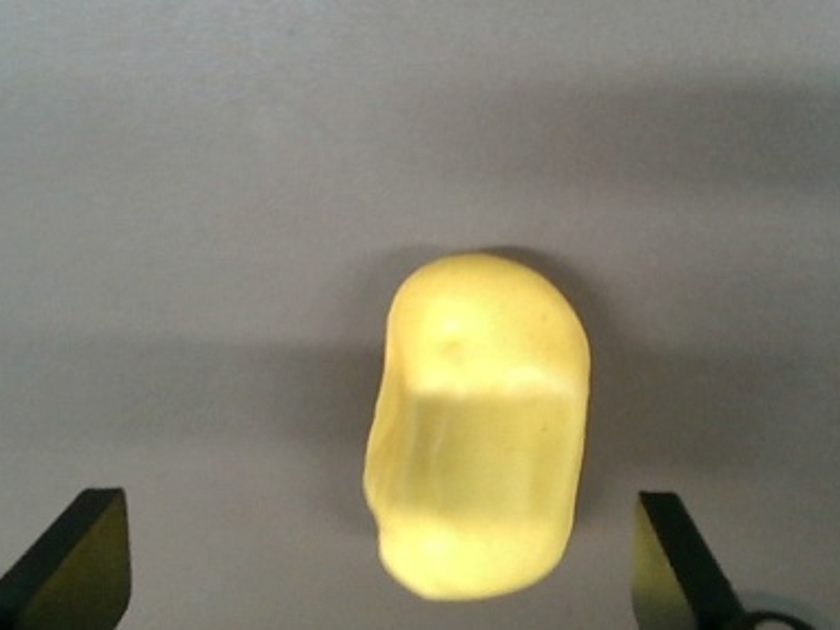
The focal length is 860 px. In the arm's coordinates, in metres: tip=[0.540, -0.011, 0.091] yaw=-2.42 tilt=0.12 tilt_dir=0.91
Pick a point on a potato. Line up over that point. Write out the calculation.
Potato: at (478, 425)
Going straight down, the gripper lands at: (421, 442)
Offset right in the image ~ 0.015 m
Offset up in the image ~ 0.005 m
Image right, in the arm's axes = (cos(yaw), sin(yaw)) = (cos(-2.42), sin(-2.42)) = (-0.751, -0.661)
Image up, in the arm's axes = (-sin(yaw), cos(yaw)) = (0.661, -0.751)
Move = offset right * image right + offset up * image up = 0.015 * (-0.751, -0.661) + 0.005 * (0.661, -0.751) = (-0.008, -0.014) m
Goal = tip + move = (0.540, -0.011) + (-0.008, -0.014) = (0.532, -0.025) m
Distance to move = sqrt((-0.008)**2 + (-0.014)**2) = 0.016 m
Lined up already (within 0.02 m)? 0.016 < 0.02, so yes
